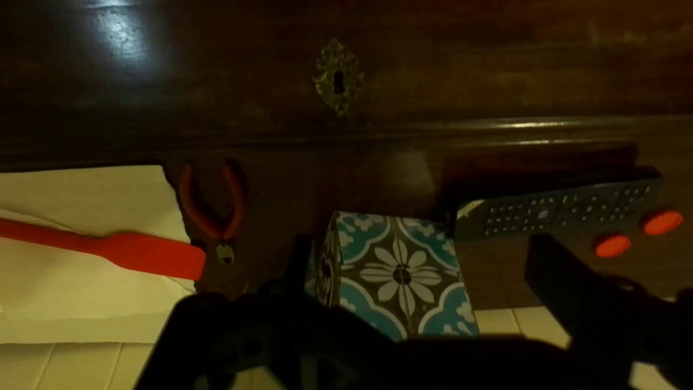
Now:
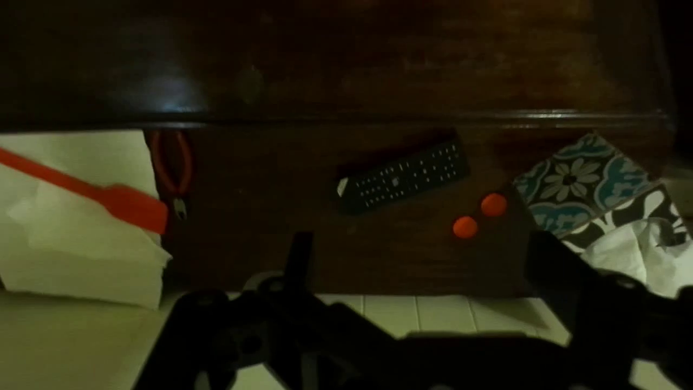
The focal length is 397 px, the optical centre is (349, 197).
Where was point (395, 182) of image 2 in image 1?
[542, 214]
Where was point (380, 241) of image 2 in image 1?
[486, 264]
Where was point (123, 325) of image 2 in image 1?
hidden
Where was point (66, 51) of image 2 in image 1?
out of view
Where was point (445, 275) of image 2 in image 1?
hidden
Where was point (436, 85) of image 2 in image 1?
[660, 78]
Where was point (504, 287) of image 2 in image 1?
hidden
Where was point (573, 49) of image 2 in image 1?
out of view
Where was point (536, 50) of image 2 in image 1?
out of view
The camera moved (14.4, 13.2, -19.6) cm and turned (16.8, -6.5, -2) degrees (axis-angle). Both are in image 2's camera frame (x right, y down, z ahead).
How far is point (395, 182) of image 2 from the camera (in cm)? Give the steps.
In image 1: (542, 214)
Lens distortion: small
Without the rotation = (542, 214) rotated by (-16.8, 6.5, 2) degrees = (613, 350)
Parallax in x = 613 - 395 = 218 px
Pixels from centre = 613 - 349 = 264 px
Depth = (focal length × move right - pixels from centre × move ahead) / parallax = (397 × 14.4 - 264 × (-19.6)) / 218 = (5716.8 - (-5174.4)) / 218 = 10891.2 / 218 = 50.0 cm
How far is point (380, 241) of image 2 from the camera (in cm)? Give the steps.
In image 1: (486, 264)
Lens distortion: small
Without the rotation = (486, 264) rotated by (-16.8, 6.5, 2) degrees = (552, 408)
Parallax in x = 552 - 380 = 172 px
Pixels from centre = 552 - 349 = 203 px
Depth = (focal length × move right - pixels from centre × move ahead) / parallax = (397 × 14.4 - 203 × (-19.6)) / 172 = (5716.8 - (-3978.8)) / 172 = 9695.6 / 172 = 56.4 cm
